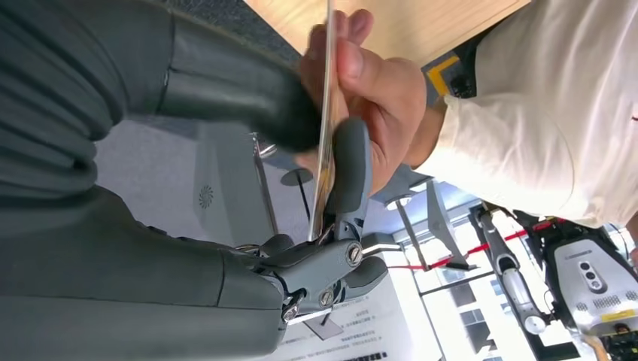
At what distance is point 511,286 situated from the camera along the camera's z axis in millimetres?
1403

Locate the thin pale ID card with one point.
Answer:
(325, 120)

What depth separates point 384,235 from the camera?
4.88m

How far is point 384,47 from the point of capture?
432mm

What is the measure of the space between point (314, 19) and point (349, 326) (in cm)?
430.2

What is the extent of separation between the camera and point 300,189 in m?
2.62

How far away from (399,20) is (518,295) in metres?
1.42

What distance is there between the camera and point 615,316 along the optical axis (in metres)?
1.19

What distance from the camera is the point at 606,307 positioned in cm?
120.2

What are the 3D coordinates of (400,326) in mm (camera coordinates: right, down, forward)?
(974, 1675, 3802)

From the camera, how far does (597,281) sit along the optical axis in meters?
1.24

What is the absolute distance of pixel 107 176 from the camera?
5.857 feet

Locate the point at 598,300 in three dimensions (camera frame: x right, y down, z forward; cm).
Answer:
(106.6, 44.0, 121.9)
